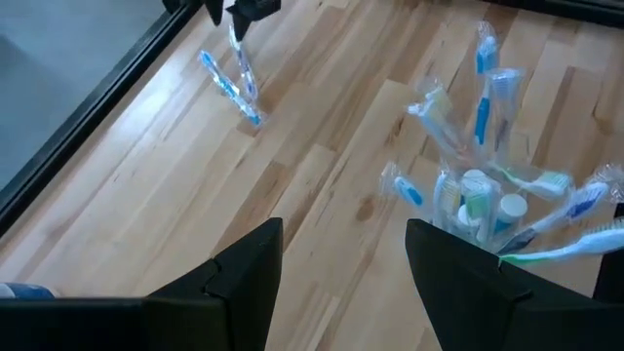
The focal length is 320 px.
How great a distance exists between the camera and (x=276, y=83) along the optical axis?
51.0 centimetres

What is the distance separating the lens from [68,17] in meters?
2.22

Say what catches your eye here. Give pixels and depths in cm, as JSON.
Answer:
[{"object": "holder", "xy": [484, 195], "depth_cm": 21.0}]

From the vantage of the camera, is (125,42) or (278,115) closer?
(278,115)

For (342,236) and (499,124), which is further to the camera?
(342,236)

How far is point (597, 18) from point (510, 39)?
0.12 meters

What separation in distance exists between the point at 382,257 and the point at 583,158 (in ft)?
0.91

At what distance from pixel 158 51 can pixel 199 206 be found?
33.1 centimetres

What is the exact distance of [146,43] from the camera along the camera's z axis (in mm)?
576

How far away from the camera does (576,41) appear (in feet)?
1.49

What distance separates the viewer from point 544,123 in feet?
1.35

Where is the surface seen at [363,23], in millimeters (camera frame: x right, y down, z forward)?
(83, -262, 532)

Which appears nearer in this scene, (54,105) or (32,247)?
(32,247)

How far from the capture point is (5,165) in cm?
174.4

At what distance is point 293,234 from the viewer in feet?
1.34

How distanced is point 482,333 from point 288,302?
13.32 inches

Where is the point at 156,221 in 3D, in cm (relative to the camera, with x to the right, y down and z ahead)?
(-22.4, 6.2, 44.6)

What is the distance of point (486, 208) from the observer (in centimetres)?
21.7
